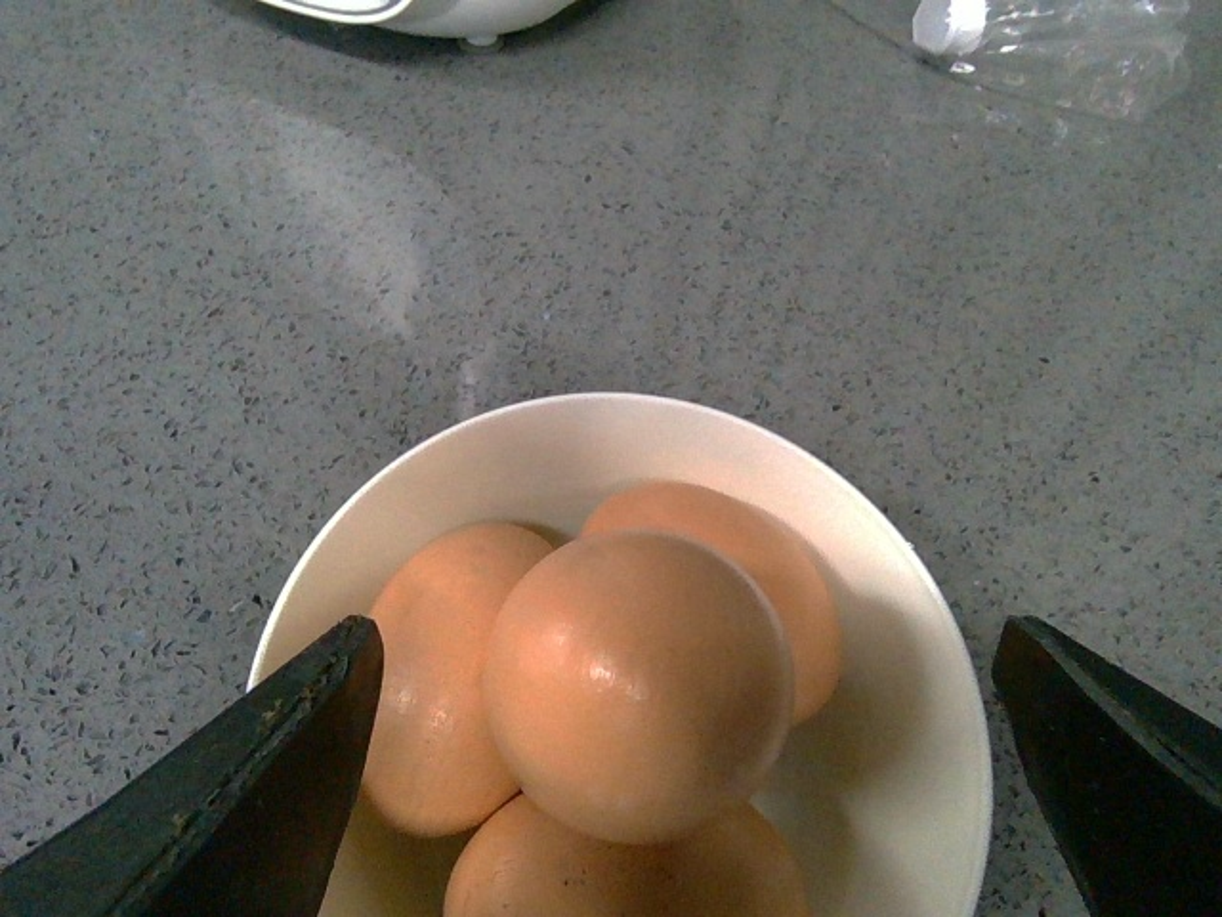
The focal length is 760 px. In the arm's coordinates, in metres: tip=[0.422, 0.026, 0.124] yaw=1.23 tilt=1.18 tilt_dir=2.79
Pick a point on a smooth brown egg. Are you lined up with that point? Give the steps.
Smooth brown egg: pixel (440, 778)
Going straight down, the gripper lands at: (672, 638)
Error right in the image ≈ -0.034 m
Error up in the image ≈ -0.009 m
Image right, in the arm's axes = (cos(yaw), sin(yaw)) = (cos(1.23), sin(1.23)) = (0.334, 0.942)
Image up, in the arm's axes = (-sin(yaw), cos(yaw)) = (-0.942, 0.334)
Move = error right × image right + error up × image up = -0.034 × (0.334, 0.942) + (-0.009) × (-0.942, 0.334) = (-0.003, -0.035) m
New position = tip + move = (0.422, 0.026) + (-0.003, -0.035) = (0.419, -0.009) m
Distance to move = √((-0.003)² + (-0.035)²) = 0.035 m
Lined up (within 0.02 m)? 0.035 ≥ 0.02, so no
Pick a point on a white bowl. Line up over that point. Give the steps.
White bowl: pixel (875, 793)
Going straight down, the gripper lands at: (672, 638)
Error right in the image ≈ 0.042 m
Error up in the image ≈ -0.006 m
Image right, in the arm's axes = (cos(yaw), sin(yaw)) = (cos(1.23), sin(1.23)) = (0.334, 0.942)
Image up, in the arm's axes = (-sin(yaw), cos(yaw)) = (-0.942, 0.334)
Move = error right × image right + error up × image up = 0.042 × (0.334, 0.942) + (-0.006) × (-0.942, 0.334) = (0.020, 0.038) m
New position = tip + move = (0.422, 0.026) + (0.020, 0.038) = (0.442, 0.064) m
Distance to move = √(0.020² + 0.038²) = 0.043 m
Already lined up (within 0.02 m)? 0.043 ≥ 0.02, so no
